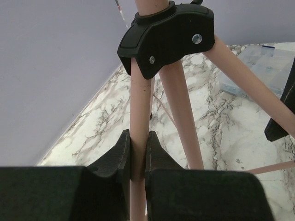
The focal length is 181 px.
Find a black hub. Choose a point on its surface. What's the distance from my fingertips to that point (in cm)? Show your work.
Where the fingertips would meet: at (140, 135), depth ≈ 14.9 cm
Black hub: at (170, 36), depth ≈ 11.0 cm
Ahead = object depth − fingertip depth = 11.0 − 14.9 = -3.9 cm
Right of the fingertips ≈ 2.0 cm
Down from the fingertips ≈ -6.5 cm
Distance = √(ahead² + right² + down²) = √((-3.9)² + 2.0² + (-6.5)²) = 7.8 cm
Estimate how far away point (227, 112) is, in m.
0.38
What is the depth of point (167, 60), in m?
0.12
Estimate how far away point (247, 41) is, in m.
0.54
